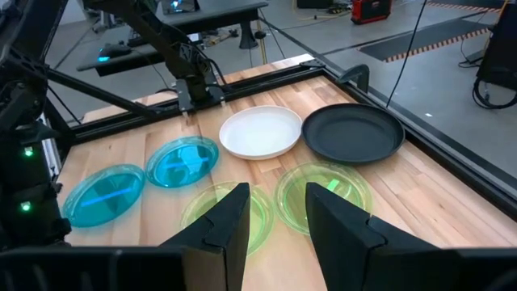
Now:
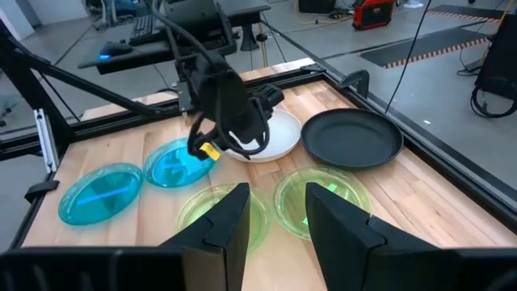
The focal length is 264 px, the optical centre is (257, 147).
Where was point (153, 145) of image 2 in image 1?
[155, 146]
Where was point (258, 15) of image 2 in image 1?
[255, 12]
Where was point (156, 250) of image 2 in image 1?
on the gripper
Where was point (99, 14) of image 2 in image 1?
[97, 17]
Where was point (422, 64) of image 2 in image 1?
[423, 56]
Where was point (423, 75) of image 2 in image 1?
[424, 68]
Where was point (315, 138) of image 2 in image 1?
[316, 134]
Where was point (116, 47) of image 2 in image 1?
[115, 48]
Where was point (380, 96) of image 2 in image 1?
[381, 90]
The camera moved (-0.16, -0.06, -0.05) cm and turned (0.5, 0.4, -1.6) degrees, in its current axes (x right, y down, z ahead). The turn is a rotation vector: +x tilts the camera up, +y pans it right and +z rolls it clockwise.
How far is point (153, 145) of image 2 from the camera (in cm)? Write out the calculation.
Same point in image 1: (155, 146)
Lens distortion: small
Corrected for the turn = (155, 146) rotated by (-0.5, -0.4, 1.6) degrees = (153, 145)
Parallax in x = 153 - 153 = 0 px, too small to triangulate
Depth ≈ 61.4 cm
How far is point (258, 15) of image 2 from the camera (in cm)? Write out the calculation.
Same point in image 1: (255, 12)
Lens distortion: small
Corrected for the turn = (255, 12) rotated by (-0.5, -0.4, 1.6) degrees = (257, 15)
Parallax in x = 257 - 258 = -1 px, too small to triangulate
Depth ≈ 105.1 cm
